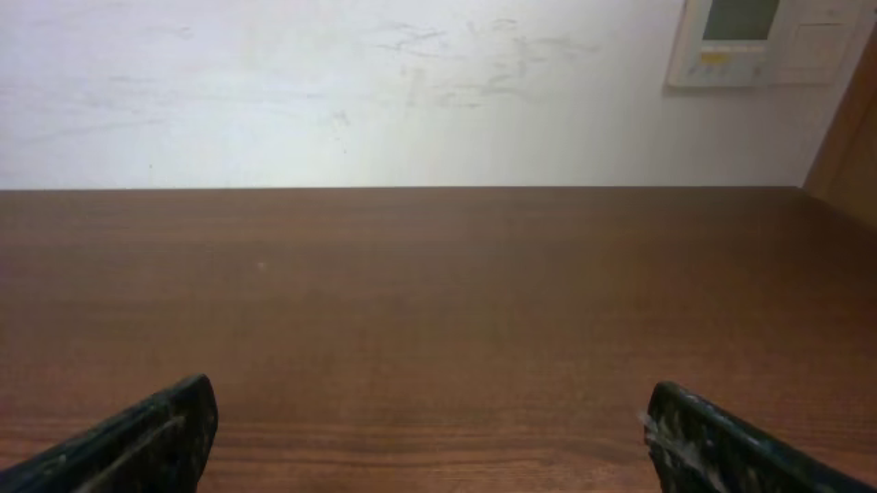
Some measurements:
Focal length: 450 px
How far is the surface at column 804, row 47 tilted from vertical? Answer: 1 deg
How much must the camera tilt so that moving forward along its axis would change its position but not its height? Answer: 31 deg
